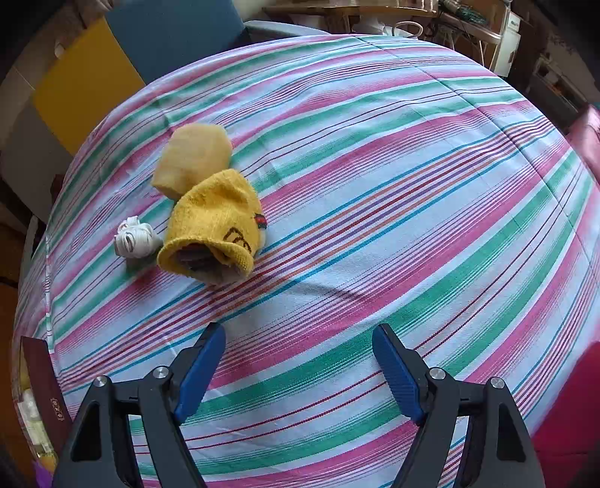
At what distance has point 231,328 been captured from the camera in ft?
0.46

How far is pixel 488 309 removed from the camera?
110mm

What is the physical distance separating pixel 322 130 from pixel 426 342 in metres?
0.18

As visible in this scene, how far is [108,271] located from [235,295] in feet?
0.53

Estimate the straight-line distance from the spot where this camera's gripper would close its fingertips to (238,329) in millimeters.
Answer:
42

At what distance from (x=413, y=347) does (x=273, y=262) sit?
0.10 m

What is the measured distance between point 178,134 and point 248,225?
0.418 feet

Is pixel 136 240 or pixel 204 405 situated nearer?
pixel 204 405

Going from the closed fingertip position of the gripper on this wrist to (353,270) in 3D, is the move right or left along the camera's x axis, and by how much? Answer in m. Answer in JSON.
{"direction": "right", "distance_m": 0.033}

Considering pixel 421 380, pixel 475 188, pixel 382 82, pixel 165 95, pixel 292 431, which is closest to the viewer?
pixel 421 380

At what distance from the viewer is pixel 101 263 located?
0.19m

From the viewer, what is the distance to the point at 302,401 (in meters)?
0.12

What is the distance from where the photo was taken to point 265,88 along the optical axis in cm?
21.9

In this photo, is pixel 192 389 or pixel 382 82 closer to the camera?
pixel 192 389

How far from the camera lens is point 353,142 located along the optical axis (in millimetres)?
170

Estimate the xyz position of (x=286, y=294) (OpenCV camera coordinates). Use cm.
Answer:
(-0.7, 2.0, 14.2)

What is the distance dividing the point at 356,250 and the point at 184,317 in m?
0.13

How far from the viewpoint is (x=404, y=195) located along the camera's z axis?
0.15 meters

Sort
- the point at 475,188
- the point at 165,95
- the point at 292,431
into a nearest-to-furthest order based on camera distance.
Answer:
the point at 292,431
the point at 475,188
the point at 165,95

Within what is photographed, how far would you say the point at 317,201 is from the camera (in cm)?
15.9

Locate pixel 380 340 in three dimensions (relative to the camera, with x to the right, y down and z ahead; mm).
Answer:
(41, 40, 107)

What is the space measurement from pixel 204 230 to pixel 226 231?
13 millimetres

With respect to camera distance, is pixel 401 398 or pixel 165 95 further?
pixel 165 95

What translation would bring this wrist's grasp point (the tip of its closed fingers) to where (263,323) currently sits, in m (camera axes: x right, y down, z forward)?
(-0.023, 0.001, 0.010)

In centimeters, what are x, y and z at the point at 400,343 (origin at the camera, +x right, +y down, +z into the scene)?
(4.7, 3.7, 9.4)

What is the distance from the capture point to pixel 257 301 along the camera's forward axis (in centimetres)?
14.4

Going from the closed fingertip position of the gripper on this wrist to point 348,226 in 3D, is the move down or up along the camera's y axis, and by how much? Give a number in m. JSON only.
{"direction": "up", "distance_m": 0.060}
